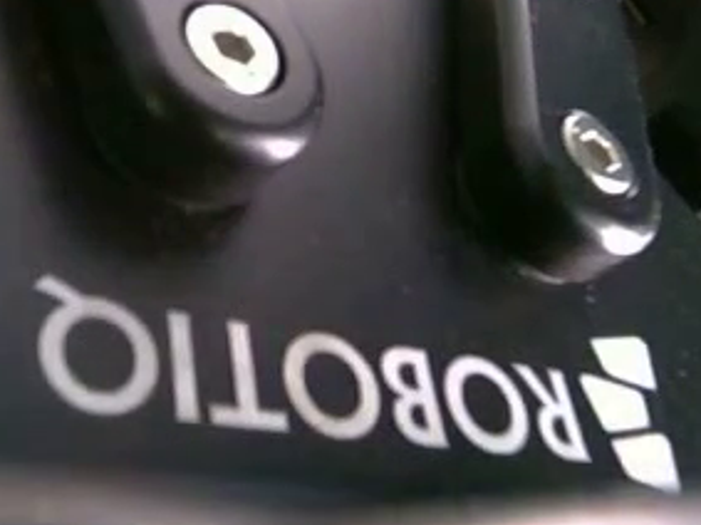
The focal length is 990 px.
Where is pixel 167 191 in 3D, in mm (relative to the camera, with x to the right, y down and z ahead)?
(-13, -5, 71)

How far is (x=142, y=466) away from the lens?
0.204ft

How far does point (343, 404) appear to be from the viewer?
73 mm

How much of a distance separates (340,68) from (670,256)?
4.0 cm

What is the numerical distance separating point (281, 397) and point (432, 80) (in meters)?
0.040

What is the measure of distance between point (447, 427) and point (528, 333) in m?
0.014

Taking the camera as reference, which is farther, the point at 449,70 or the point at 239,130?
the point at 449,70

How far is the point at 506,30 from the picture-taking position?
3.84 inches

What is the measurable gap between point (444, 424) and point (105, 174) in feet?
0.104

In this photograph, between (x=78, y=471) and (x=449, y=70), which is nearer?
(x=78, y=471)

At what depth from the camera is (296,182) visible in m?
0.080

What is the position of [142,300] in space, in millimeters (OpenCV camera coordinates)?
(-14, 3, 67)

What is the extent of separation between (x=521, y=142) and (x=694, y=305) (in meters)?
0.028

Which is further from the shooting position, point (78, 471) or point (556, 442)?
point (556, 442)

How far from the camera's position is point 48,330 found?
2.46 inches

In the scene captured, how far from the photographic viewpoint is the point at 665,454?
91 millimetres

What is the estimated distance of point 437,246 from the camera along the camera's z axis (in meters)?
0.087

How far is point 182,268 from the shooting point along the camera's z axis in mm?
70

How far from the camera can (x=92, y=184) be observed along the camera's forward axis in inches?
2.73

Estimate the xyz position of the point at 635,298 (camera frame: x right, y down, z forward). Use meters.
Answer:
(0.026, 0.003, 0.099)
